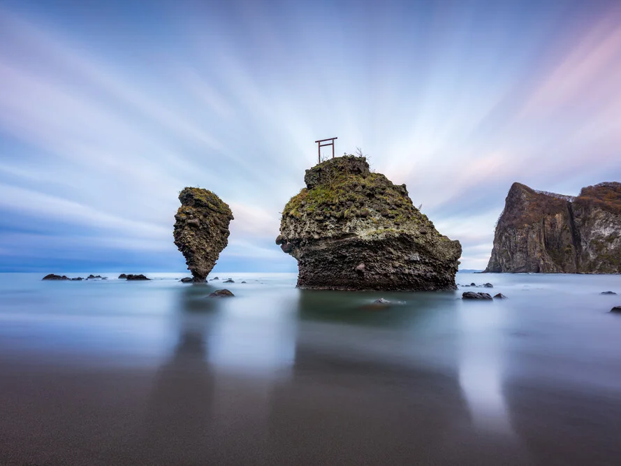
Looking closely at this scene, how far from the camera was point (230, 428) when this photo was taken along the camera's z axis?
277cm

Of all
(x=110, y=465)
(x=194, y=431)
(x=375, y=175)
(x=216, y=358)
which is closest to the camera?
(x=110, y=465)

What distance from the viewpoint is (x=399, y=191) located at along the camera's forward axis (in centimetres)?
2448

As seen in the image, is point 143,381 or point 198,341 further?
point 198,341

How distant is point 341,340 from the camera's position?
699cm

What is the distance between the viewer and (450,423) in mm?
3048

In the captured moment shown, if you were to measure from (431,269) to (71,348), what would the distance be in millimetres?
21169

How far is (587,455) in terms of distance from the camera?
250cm

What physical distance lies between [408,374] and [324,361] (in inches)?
59.8

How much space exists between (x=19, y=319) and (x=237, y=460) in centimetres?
1262

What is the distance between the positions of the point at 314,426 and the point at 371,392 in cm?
129

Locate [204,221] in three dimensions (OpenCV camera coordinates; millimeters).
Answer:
(-13633, -1521, 33961)

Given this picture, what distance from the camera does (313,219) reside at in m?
22.3

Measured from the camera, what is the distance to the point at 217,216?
36.6 m

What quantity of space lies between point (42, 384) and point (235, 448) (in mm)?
3530

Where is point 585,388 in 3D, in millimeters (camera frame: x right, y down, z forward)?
(4139, 2348, 4254)

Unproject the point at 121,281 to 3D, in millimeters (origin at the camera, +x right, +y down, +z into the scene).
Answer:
(-30039, 7667, 41618)

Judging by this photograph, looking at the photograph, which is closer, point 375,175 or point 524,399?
point 524,399

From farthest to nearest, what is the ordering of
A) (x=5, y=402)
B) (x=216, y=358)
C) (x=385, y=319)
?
(x=385, y=319), (x=216, y=358), (x=5, y=402)

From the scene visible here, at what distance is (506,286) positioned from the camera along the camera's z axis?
31.8 m

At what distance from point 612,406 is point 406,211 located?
18.6m

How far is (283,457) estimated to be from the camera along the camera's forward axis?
7.71 ft
